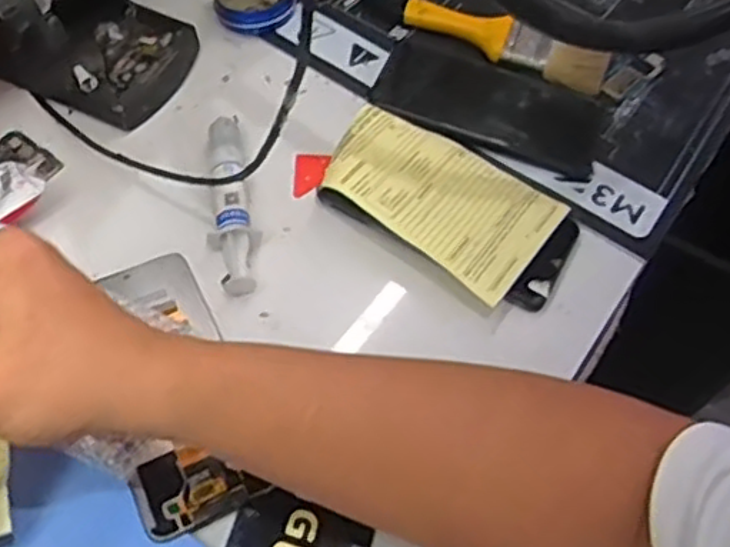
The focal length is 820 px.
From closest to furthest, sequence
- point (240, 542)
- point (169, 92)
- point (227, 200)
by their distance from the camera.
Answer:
point (240, 542) < point (227, 200) < point (169, 92)

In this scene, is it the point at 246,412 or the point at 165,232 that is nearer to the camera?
the point at 246,412

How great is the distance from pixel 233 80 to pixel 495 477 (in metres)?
0.352

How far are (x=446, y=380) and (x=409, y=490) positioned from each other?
0.051 meters

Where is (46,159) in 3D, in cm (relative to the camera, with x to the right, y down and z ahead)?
(-21.4, -7.7, 53.7)

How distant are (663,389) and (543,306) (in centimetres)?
55.0

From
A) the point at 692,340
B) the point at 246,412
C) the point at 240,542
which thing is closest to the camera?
the point at 246,412

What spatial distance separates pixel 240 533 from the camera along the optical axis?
428 mm

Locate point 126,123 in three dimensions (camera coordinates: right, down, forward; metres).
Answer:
(-0.165, -0.104, 0.552)

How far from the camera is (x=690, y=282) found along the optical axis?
90.4 centimetres

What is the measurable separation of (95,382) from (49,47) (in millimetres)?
289

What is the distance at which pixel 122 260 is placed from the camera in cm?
51.9

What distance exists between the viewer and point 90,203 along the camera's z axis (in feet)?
1.758

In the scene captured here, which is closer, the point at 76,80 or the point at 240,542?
the point at 240,542

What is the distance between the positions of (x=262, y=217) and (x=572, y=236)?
20.4cm

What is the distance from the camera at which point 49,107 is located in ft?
1.846

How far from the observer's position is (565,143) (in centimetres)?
57.5

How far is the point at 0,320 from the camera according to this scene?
323mm

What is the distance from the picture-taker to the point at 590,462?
0.391 metres

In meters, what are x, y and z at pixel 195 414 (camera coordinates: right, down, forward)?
(-0.071, 0.058, 0.350)

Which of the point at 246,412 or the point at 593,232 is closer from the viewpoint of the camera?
the point at 246,412

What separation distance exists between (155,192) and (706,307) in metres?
0.643

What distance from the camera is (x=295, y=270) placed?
51.4 centimetres
